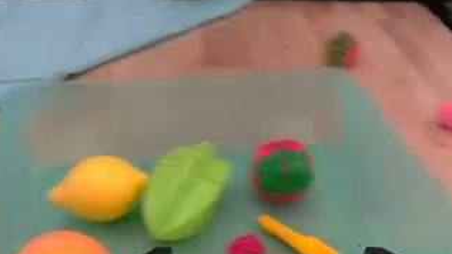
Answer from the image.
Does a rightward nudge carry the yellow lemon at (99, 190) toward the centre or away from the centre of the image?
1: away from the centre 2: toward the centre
2: toward the centre
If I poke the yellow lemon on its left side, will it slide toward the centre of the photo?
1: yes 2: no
1: yes
